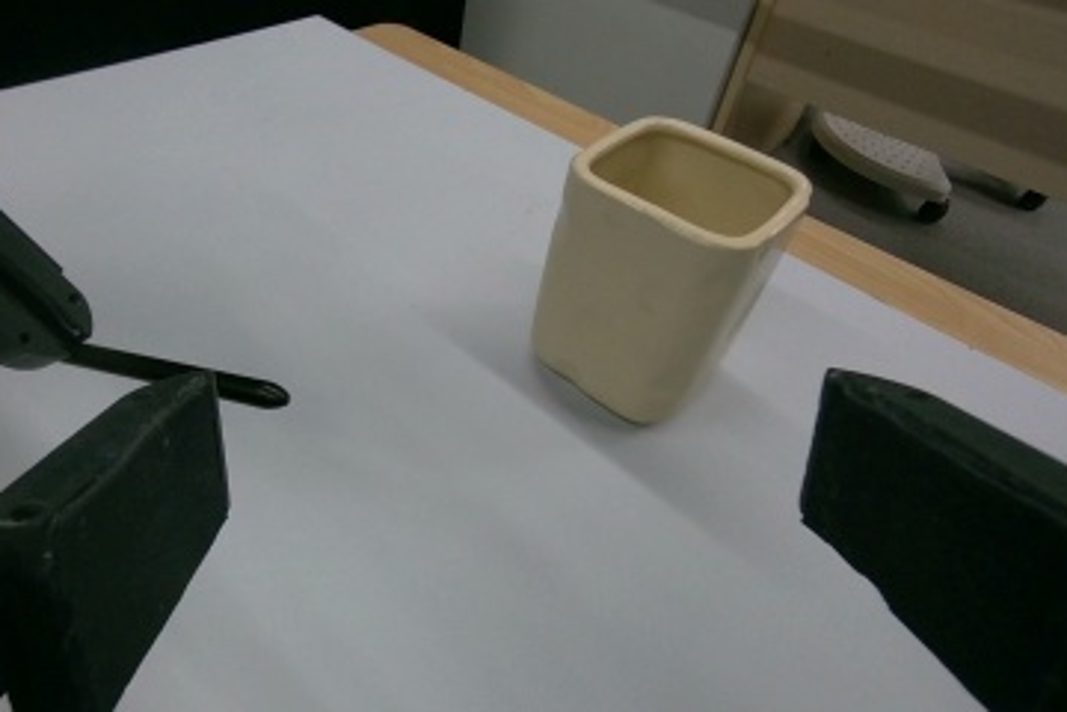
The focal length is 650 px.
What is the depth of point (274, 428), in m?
0.284
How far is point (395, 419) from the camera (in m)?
0.293
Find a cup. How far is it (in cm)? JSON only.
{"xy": [656, 268], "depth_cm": 23.9}
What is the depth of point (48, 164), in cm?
41.4
